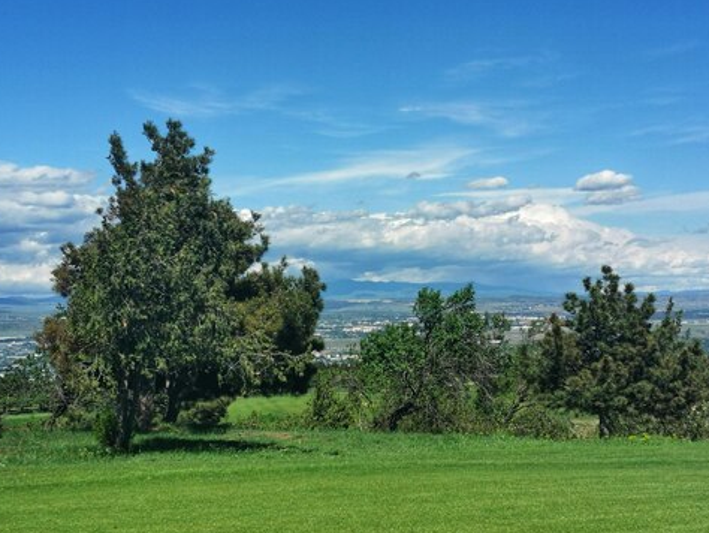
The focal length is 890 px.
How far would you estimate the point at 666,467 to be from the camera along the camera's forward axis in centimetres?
2331

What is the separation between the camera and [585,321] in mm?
42770

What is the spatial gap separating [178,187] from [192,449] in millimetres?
20412

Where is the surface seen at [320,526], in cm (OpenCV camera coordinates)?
(-56, 434, 1496)

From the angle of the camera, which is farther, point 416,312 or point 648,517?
point 416,312

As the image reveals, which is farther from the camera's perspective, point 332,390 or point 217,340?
point 332,390

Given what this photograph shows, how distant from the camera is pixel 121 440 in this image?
29.5 m

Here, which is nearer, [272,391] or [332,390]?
[332,390]

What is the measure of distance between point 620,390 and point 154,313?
75.0 ft

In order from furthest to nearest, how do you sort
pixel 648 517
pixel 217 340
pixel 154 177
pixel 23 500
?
pixel 154 177
pixel 217 340
pixel 23 500
pixel 648 517

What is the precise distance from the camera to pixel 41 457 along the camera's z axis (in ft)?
90.6

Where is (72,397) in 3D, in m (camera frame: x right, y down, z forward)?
(-12.28, 5.70, 39.07)

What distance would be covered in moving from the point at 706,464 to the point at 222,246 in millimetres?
25764

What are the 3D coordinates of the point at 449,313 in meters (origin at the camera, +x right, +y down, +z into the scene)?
(4.42, 2.19, 41.22)

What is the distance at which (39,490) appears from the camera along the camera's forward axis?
20.0 m

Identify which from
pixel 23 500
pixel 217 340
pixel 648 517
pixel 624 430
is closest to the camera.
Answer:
pixel 648 517

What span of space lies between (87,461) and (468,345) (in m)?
19.7

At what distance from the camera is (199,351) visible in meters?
28.7

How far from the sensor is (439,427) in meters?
38.5

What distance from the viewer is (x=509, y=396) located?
42.2m

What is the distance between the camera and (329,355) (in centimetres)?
5998

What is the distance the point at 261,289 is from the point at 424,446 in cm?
2033

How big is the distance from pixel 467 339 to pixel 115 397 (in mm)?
17387
